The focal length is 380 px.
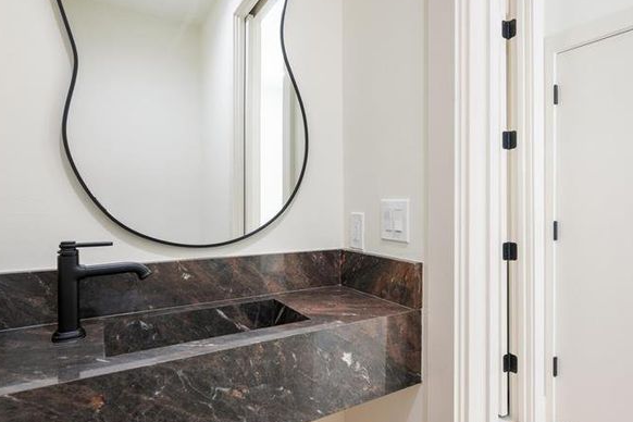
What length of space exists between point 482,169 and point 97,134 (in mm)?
976

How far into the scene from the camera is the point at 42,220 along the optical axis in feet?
3.27

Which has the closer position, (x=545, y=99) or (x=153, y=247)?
(x=153, y=247)

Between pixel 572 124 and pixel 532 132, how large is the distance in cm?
20

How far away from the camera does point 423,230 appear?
3.20 ft

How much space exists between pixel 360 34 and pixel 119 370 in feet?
3.67

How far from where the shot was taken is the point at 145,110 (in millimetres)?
1096

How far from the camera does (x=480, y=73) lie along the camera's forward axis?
88 centimetres

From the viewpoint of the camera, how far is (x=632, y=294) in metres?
1.63

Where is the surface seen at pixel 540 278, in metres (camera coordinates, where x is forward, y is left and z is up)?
(1.94, -1.22, -0.37)

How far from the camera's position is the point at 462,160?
2.82ft

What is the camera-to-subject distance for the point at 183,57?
1.13 metres

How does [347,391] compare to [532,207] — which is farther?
[532,207]

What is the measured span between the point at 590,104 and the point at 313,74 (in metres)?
1.49

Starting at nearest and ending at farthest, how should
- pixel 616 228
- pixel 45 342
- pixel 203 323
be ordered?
pixel 45 342 → pixel 203 323 → pixel 616 228

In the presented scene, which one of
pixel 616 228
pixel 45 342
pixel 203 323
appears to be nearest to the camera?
pixel 45 342

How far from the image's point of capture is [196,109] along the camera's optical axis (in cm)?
115

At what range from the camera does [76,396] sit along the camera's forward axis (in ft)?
2.18

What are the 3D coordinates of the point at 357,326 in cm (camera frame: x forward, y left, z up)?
(90, -10, -27)

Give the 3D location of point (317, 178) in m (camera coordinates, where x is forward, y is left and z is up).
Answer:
(1.31, -0.01, 0.11)

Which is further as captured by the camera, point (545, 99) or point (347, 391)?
point (545, 99)

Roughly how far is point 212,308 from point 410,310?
0.55 meters

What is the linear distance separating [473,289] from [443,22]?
65cm
